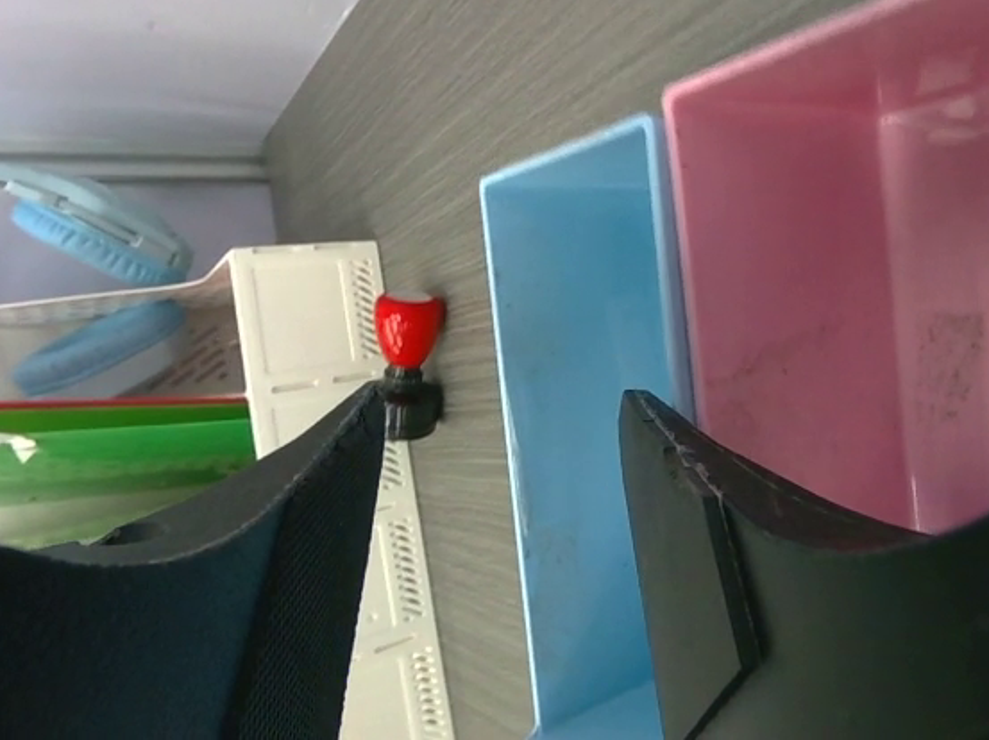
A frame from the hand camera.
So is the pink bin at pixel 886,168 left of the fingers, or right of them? right
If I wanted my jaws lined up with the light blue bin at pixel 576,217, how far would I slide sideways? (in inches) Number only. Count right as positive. 0.8
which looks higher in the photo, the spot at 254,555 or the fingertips the fingertips
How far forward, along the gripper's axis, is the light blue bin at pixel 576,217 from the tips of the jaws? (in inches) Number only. 3.3
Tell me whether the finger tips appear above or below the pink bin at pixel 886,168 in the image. below
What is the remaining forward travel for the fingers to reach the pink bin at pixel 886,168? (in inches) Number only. 2.1
